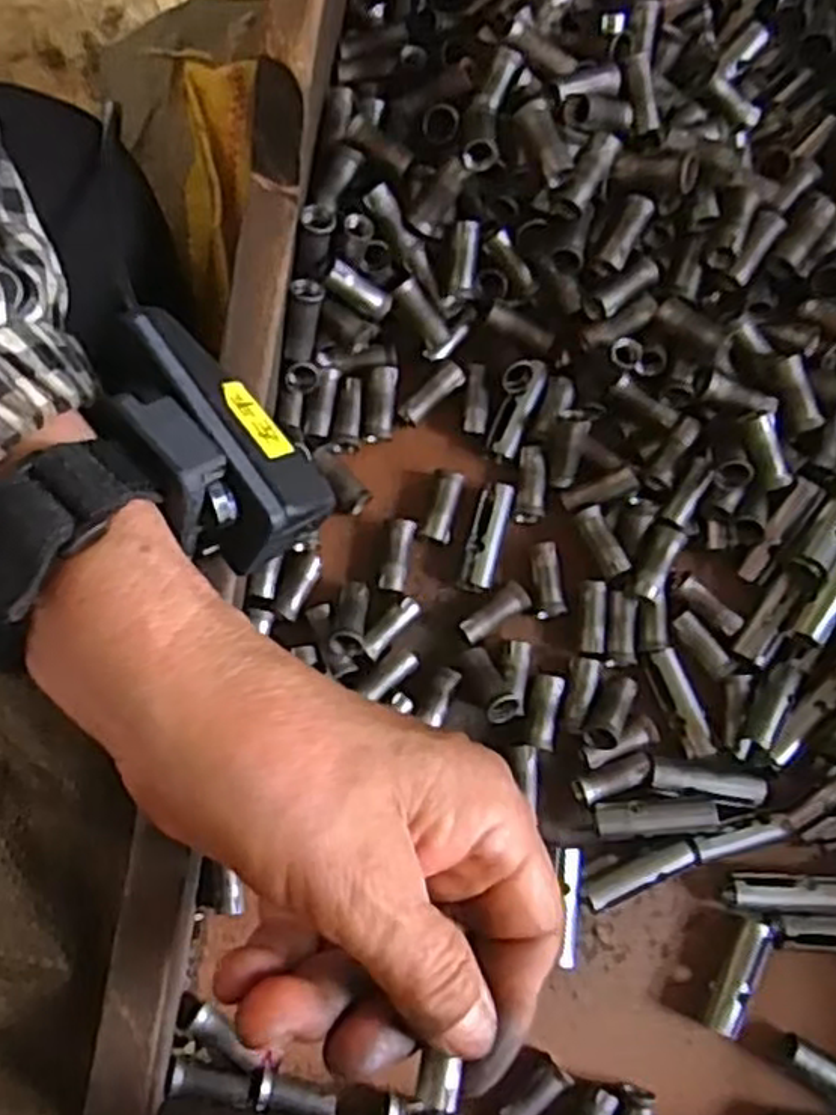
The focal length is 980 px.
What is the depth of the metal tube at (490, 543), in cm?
33.3
